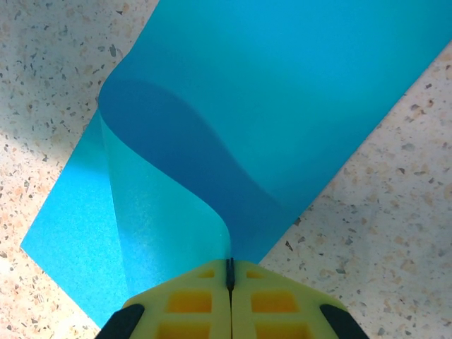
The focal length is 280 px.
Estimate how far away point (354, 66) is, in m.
0.10
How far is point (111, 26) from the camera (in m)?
0.12
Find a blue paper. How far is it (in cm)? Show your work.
Location: (237, 104)
Edges: (135, 44), (314, 197)
Size in pixels = √((314 − 135)² + (197 − 44)²) = 235 px
Physical size ≈ 9.6 cm
Distance from the camera = focal length × physical size ÷ size in pixels = 280 × 9.6 ÷ 235 = 11.4 cm
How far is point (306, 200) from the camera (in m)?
0.10
